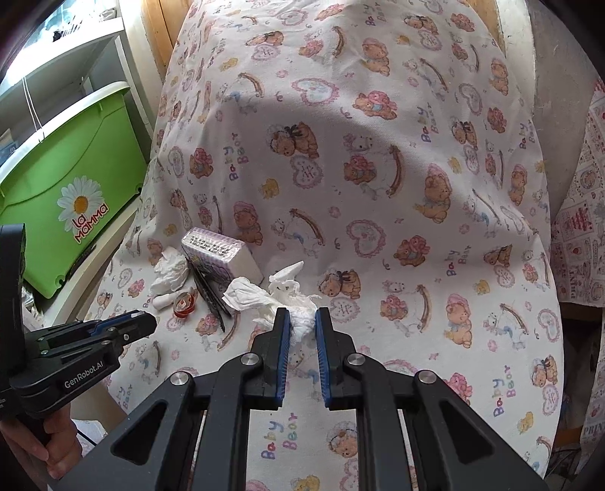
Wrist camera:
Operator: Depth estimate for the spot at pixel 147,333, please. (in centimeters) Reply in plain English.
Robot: Measured from the camera, the spot at pixel 147,333 is 16.1 centimeters away.
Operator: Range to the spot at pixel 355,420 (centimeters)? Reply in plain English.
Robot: From where the picture was taken, the spot at pixel 355,420 is about 12.1 centimeters away.
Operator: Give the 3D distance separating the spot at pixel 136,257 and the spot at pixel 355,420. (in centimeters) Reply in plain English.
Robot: Between the spot at pixel 136,257 and the spot at pixel 355,420, the distance is 33.7 centimeters.
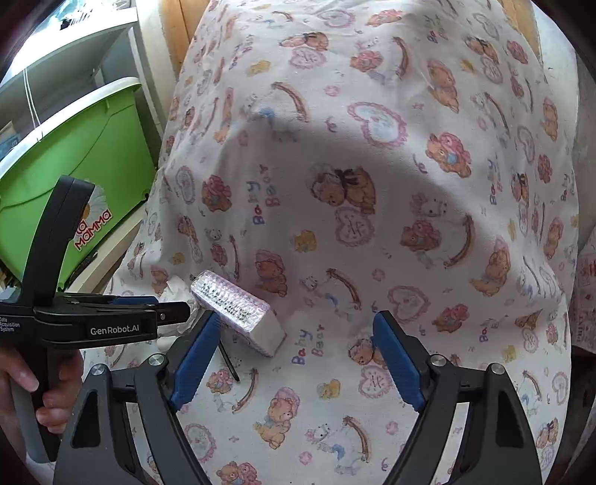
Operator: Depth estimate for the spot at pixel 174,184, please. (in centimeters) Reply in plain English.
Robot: Measured from the camera, the spot at pixel 174,184 is 19.2 centimeters away.
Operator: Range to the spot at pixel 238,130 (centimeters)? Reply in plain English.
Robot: From where the picture was taken, the spot at pixel 238,130 is about 12.7 centimeters away.
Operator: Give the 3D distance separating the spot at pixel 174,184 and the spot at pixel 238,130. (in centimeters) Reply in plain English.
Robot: Between the spot at pixel 174,184 and the spot at pixel 238,130, the distance is 10.5 centimeters.
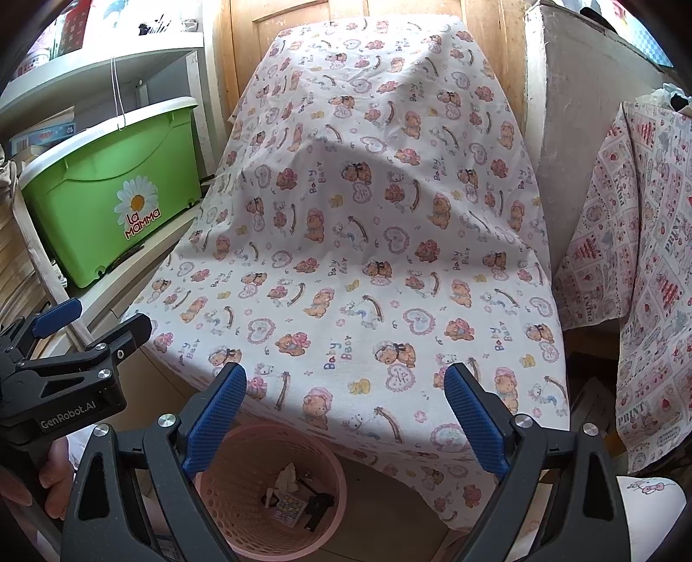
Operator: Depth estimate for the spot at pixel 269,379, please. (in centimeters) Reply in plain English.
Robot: Measured from the camera, the spot at pixel 269,379 is 22.1 centimeters away.
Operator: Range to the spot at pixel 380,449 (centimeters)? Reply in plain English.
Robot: From where the picture was taken, the spot at pixel 380,449 is about 19.5 centimeters away.
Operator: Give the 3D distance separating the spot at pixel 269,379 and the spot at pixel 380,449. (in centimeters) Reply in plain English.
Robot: Between the spot at pixel 269,379 and the spot at pixel 380,449, the distance is 11.5 centimeters.
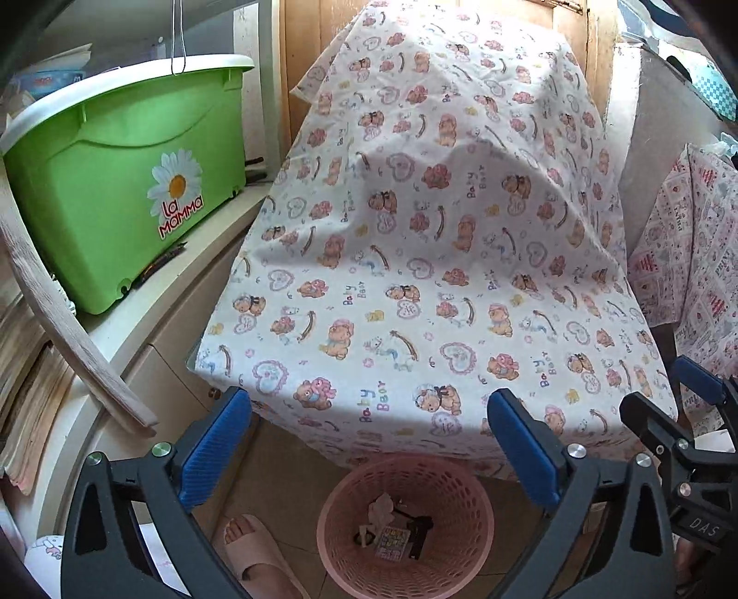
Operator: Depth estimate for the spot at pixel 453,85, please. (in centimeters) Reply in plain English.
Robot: Measured from the camera, the spot at pixel 453,85 is 26.5 centimeters away.
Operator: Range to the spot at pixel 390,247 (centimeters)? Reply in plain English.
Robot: From where the picture was taken, the spot at pixel 390,247 is about 34.7 centimeters away.
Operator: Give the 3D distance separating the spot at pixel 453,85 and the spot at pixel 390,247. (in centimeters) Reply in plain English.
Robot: Between the spot at pixel 453,85 and the spot at pixel 390,247, the distance is 23.6 centimeters.
